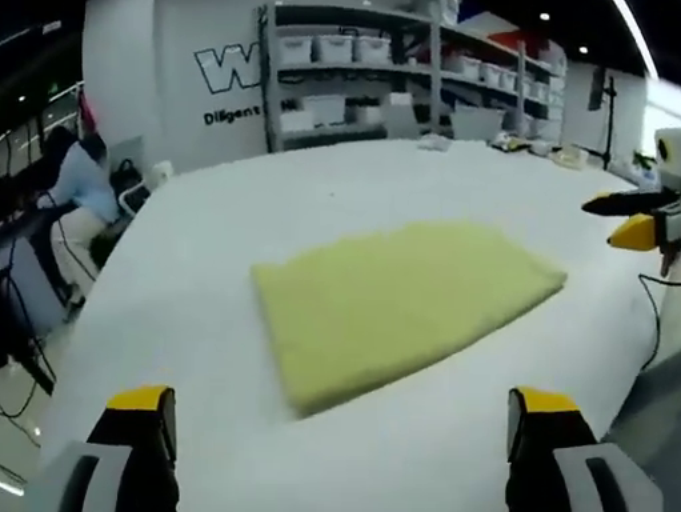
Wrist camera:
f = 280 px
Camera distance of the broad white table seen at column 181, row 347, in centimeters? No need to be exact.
25 cm
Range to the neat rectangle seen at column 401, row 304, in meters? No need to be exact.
0.29 m
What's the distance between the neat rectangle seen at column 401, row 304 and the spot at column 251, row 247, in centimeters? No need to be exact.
24 cm
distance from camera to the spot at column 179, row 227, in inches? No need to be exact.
20 in
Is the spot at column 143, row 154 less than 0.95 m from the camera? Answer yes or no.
no
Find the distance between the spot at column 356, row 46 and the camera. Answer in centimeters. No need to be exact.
187 cm
